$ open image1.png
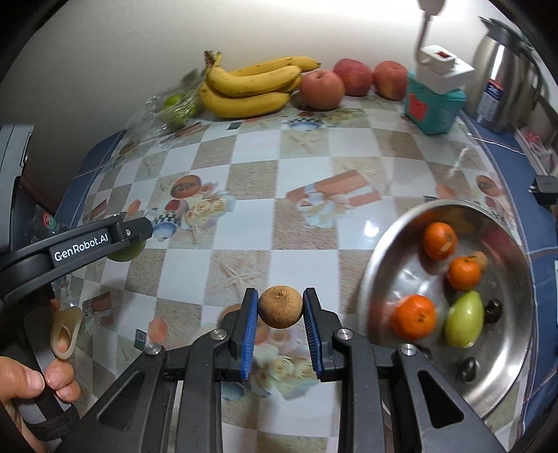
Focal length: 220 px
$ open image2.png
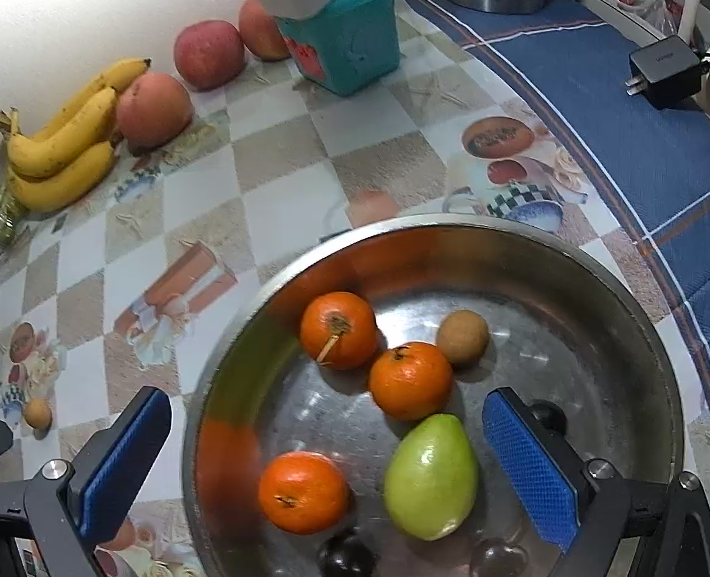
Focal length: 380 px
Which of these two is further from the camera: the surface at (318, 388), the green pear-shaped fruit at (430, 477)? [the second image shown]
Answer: surface at (318, 388)
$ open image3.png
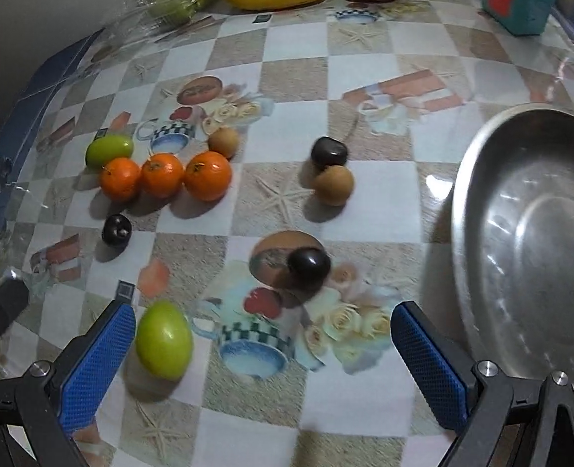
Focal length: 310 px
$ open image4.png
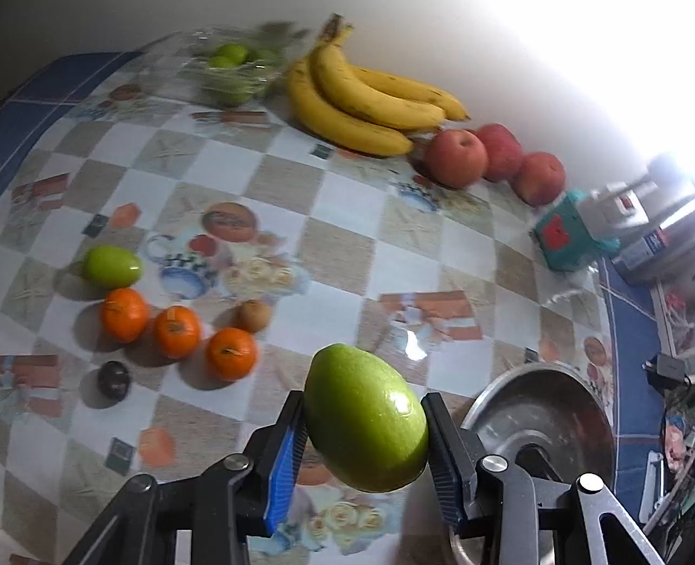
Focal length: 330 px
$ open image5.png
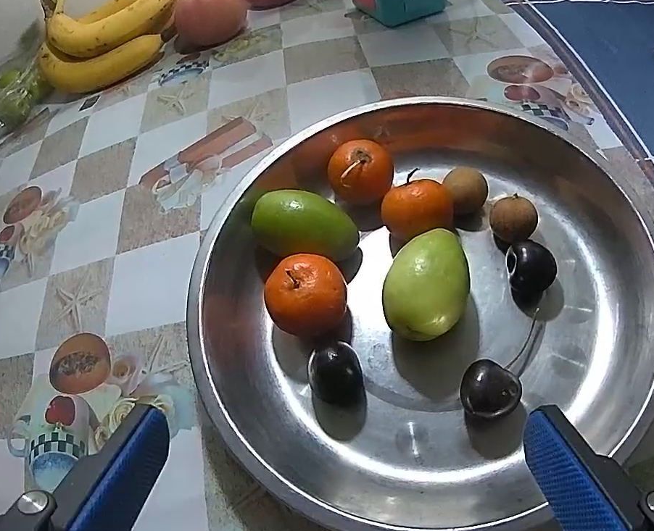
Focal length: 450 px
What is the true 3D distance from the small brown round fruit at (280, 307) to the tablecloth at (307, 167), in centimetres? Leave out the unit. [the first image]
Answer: 19.0
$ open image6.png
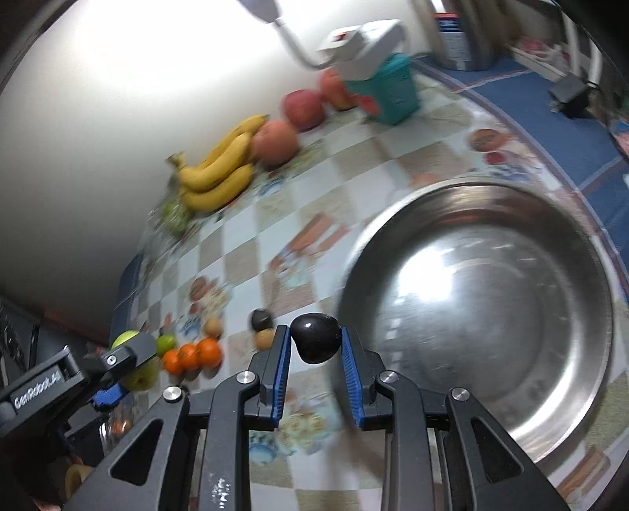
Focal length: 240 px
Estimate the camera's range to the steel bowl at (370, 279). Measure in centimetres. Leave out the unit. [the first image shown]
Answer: 15.4
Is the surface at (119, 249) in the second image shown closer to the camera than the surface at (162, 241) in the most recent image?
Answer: Yes.
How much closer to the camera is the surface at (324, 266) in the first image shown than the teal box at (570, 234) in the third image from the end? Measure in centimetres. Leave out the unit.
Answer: 13.4
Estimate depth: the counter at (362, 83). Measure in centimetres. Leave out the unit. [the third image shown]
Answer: 24.0
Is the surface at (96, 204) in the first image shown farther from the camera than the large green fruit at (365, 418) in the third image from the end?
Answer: Yes.
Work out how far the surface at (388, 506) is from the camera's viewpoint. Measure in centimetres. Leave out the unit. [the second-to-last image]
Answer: 15.8
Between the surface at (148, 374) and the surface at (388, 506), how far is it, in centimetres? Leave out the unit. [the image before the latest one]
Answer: 14.9
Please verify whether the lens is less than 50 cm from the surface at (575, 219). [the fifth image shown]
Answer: Yes.
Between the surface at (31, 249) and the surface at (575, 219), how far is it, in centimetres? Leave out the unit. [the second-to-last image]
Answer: 39.3
